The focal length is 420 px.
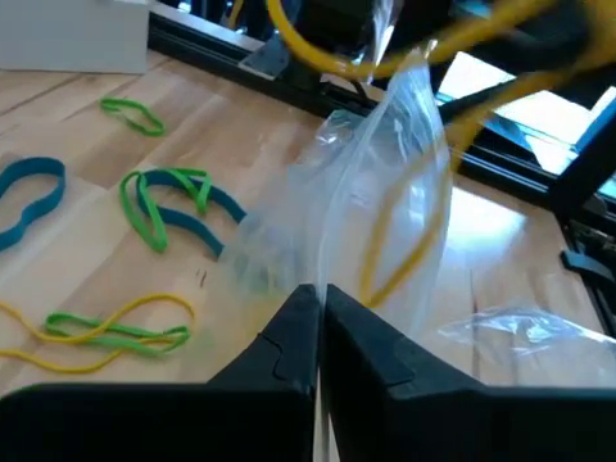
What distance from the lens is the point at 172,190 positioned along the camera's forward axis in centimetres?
34.3

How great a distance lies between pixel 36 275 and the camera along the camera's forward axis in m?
0.246

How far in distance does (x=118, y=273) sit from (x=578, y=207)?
533 millimetres

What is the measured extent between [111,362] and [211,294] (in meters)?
0.079

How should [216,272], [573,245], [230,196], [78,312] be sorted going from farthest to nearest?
[573,245] → [230,196] → [216,272] → [78,312]

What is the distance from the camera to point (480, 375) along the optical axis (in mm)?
312

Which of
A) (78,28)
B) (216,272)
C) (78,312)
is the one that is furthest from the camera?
(78,28)

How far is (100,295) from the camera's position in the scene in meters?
0.252

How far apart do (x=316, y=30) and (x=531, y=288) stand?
0.351 metres

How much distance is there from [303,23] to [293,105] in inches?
4.03

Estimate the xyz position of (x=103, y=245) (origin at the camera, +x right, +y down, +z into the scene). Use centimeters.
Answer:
(-14.4, 1.0, 28.0)

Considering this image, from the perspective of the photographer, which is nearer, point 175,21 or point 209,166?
point 209,166

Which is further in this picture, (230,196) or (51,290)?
(230,196)

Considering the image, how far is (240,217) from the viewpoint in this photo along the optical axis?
344mm

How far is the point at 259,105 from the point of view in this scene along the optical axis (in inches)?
20.13

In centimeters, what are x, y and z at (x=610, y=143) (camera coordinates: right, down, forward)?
(33.8, -9.9, 49.5)

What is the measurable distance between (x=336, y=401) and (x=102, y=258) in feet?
0.771

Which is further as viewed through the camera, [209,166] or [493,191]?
[493,191]

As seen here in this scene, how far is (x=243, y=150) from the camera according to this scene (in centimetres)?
42.7

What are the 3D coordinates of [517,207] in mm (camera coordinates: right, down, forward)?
(256, -29, 532)

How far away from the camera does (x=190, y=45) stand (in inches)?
21.12

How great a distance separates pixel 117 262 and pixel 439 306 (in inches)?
10.01

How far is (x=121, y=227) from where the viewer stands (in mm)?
297
